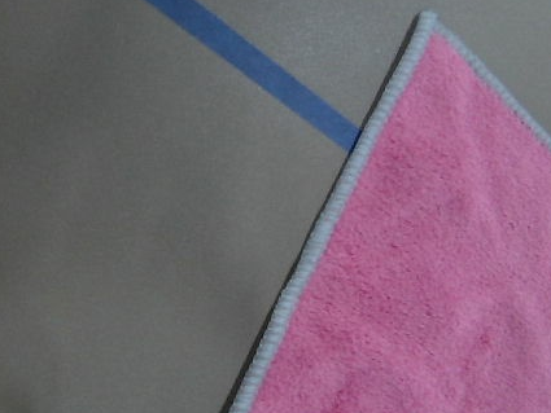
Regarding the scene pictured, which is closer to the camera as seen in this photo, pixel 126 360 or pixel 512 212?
pixel 126 360

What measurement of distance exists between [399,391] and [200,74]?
0.455 ft

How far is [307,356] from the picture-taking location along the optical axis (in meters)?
0.21

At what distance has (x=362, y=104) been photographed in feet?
0.74

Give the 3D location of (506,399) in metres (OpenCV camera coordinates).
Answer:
(0.099, 0.083, 0.262)

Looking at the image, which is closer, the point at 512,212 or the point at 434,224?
the point at 434,224

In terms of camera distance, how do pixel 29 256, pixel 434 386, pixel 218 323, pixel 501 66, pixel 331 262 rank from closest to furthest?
pixel 29 256 < pixel 218 323 < pixel 331 262 < pixel 434 386 < pixel 501 66

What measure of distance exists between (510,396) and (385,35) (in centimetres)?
16.1

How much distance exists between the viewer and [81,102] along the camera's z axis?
171 mm

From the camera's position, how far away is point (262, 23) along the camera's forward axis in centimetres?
20.3

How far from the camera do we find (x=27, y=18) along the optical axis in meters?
0.16

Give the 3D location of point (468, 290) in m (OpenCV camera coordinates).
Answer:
(0.078, 0.034, 0.248)

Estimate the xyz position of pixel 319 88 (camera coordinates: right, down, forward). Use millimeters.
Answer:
(15, -42, 215)

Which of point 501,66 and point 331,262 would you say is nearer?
point 331,262

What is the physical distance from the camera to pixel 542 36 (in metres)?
0.28

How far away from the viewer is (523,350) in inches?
10.51

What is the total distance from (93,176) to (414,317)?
0.13 m

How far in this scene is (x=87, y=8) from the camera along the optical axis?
172 mm

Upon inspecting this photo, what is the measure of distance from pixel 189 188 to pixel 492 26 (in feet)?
0.51

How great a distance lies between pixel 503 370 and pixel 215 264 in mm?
143

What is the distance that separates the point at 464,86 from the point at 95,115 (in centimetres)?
15.2

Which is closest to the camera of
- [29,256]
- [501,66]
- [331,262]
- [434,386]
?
[29,256]

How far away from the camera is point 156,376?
0.18m
